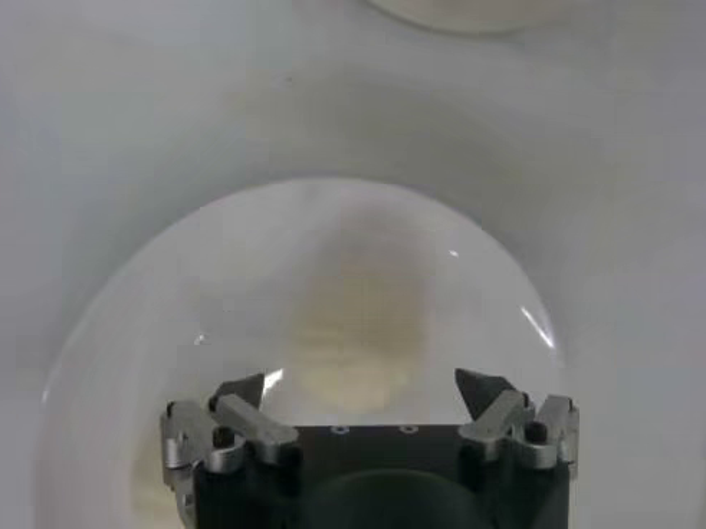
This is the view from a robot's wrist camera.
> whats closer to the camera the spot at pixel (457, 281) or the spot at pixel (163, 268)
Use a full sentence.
When the spot at pixel (457, 281) and the spot at pixel (163, 268) are compared by distance to the camera, the closer is the spot at pixel (163, 268).
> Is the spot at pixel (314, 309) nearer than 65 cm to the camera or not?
yes
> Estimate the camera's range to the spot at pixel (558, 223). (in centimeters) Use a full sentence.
In this image, the depth of the spot at pixel (558, 223) is roughly 33.7 cm.
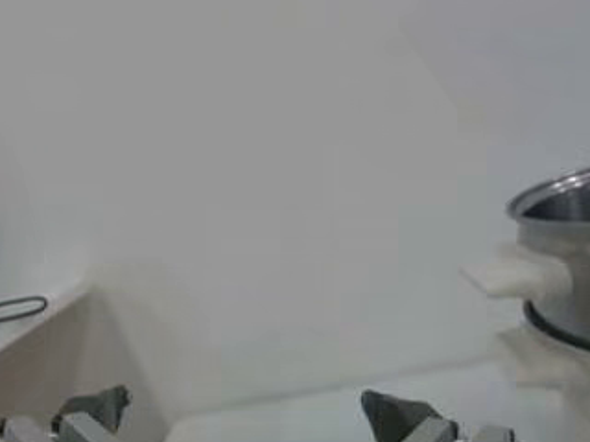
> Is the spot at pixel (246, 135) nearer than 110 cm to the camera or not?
yes
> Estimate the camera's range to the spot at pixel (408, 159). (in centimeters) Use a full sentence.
In this image, the depth of the spot at pixel (408, 159) is roughly 71.3 cm.
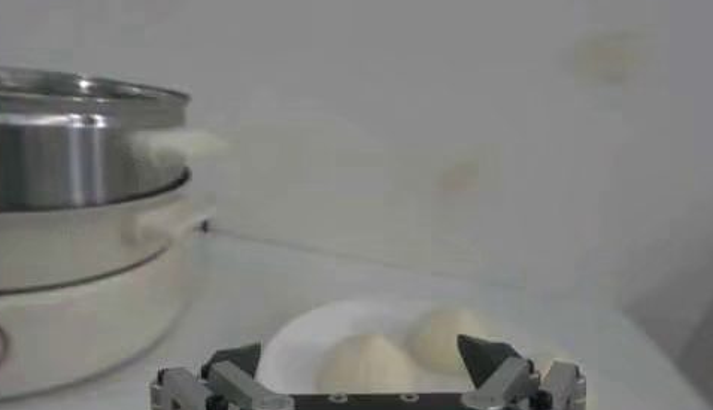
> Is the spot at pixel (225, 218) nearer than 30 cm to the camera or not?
no
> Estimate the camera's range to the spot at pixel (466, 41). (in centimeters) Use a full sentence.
In this image, the depth of the spot at pixel (466, 41) is roughly 64.0 cm.
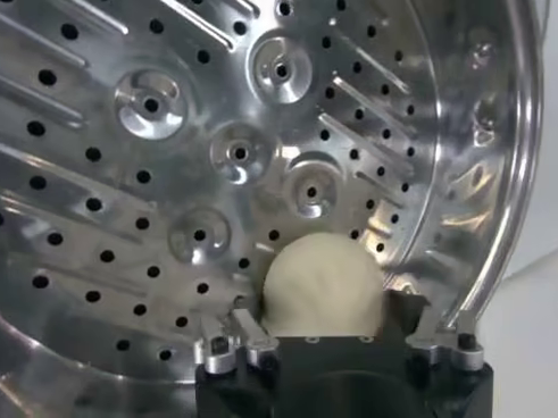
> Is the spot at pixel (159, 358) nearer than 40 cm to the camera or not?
yes
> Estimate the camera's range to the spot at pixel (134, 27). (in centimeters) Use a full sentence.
In this image, the depth of the spot at pixel (134, 27) is roughly 18.4 cm.
